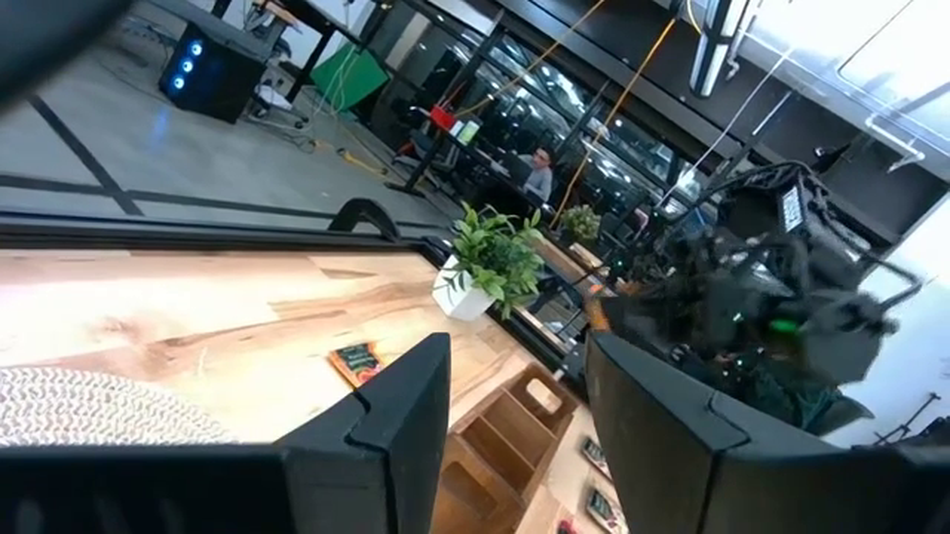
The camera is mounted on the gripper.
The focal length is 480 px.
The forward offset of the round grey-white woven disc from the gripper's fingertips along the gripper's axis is 4.0 inches.
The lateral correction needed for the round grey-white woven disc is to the left.
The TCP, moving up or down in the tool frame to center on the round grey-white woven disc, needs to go 3.4 inches down.
